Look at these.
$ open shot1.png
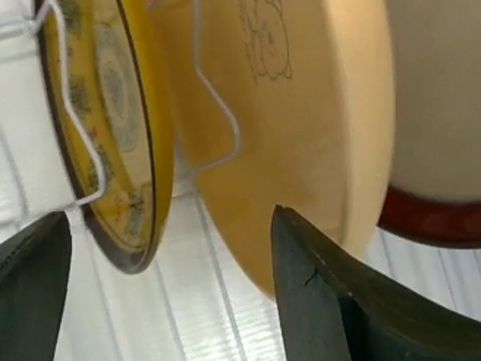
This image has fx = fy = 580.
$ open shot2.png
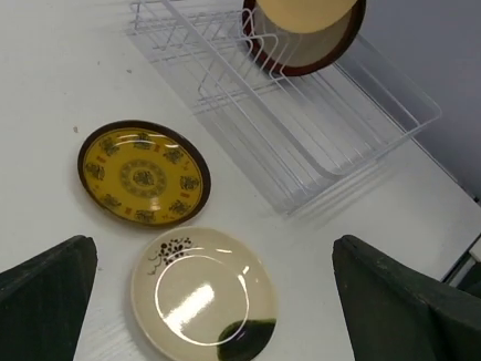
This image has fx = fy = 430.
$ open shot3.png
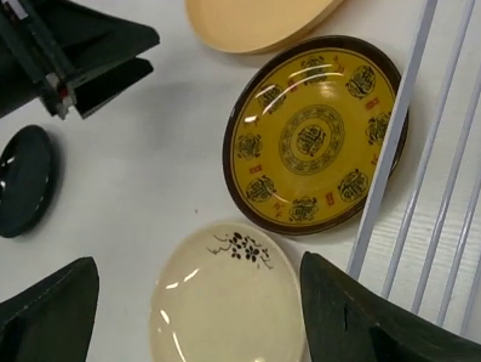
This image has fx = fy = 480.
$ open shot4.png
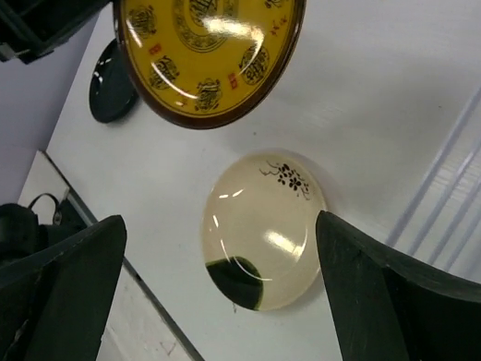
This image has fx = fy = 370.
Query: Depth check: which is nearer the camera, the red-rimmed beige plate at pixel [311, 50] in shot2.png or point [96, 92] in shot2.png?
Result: point [96, 92] in shot2.png
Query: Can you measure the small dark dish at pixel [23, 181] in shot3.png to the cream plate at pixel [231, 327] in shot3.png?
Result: about 39.0 centimetres
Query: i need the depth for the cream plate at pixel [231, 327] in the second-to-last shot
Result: about 36.4 centimetres
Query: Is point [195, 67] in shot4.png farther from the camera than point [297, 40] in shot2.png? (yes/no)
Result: no
